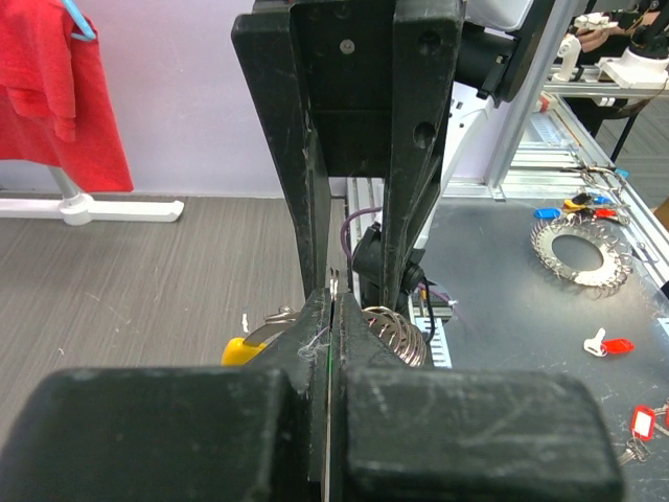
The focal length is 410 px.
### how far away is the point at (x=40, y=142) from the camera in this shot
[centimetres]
Roughly 56.8 cm

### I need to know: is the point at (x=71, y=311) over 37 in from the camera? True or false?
False

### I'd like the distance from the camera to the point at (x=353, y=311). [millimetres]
Roughly 121 mm

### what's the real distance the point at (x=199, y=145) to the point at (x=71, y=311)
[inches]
Roughly 13.9 in

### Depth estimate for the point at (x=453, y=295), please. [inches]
Roughly 25.1 in

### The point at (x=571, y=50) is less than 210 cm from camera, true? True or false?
True

